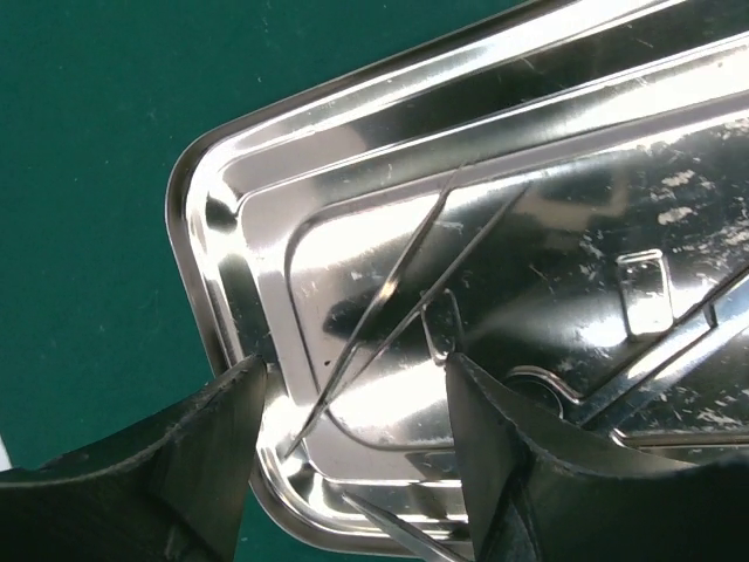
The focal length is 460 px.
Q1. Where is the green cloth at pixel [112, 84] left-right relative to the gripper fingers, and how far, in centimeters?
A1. Left 9.8 centimeters.

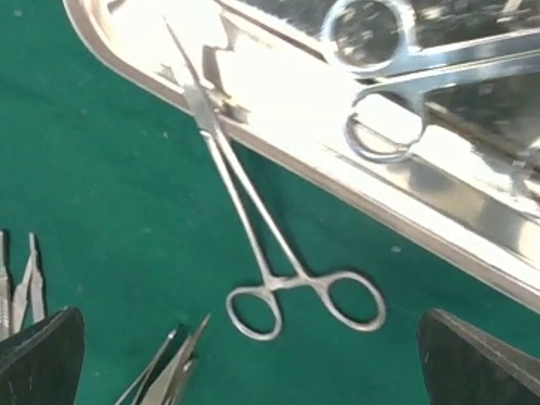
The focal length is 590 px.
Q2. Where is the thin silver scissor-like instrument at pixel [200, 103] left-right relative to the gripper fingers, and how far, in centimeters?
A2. Left 2.0 centimeters.

